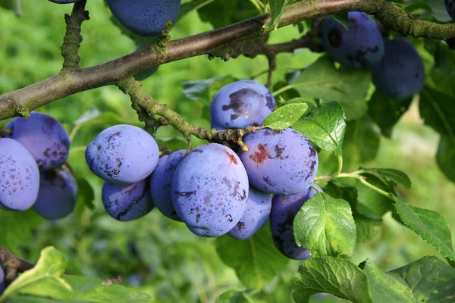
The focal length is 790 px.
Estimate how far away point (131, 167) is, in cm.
38.6
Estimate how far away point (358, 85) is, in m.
0.49
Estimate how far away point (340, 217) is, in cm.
39.0
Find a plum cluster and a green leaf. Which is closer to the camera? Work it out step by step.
Plum cluster: pixel (213, 173), depth ≈ 36.3 cm
Green leaf: pixel (333, 82), depth ≈ 49.6 cm
Comparison: 36.3 < 49.6
Closer: plum cluster
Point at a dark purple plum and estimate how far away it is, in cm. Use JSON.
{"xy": [210, 190], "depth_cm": 36.2}
